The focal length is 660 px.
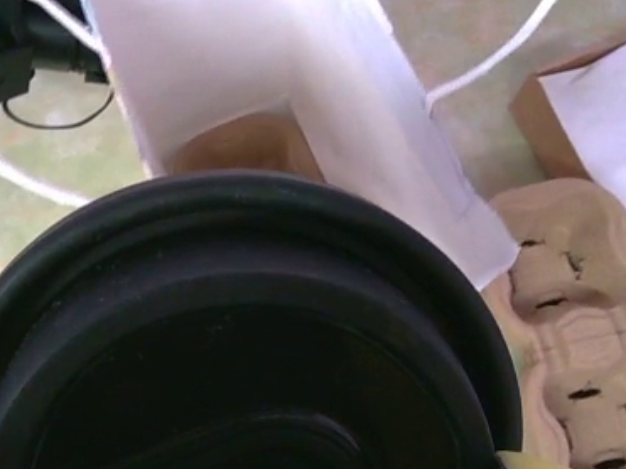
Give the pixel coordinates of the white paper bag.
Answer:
[242, 21]

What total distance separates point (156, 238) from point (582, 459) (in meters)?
0.44

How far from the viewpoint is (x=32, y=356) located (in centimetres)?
7.9

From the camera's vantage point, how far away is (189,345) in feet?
0.27

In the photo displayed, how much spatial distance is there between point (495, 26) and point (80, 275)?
57.5 cm

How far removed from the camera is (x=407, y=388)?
0.292 ft

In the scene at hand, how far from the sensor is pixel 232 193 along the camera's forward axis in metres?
0.09

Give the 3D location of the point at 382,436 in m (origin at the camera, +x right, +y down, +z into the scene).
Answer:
(0.009, 0.028, 0.091)

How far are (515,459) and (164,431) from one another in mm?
47

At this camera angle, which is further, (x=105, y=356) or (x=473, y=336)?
(x=473, y=336)

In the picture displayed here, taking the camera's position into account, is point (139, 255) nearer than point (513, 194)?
Yes

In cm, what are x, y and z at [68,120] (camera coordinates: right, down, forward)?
(-21.7, -10.1, 56.2)

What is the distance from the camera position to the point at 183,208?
0.289 feet

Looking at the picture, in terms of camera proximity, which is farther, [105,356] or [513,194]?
[513,194]

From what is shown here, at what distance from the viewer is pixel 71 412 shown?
0.08 metres

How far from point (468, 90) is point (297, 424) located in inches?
20.70

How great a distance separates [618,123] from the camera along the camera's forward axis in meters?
0.53

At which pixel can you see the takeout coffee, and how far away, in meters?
(225, 409), 0.087 meters

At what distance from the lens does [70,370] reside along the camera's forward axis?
7.6 cm
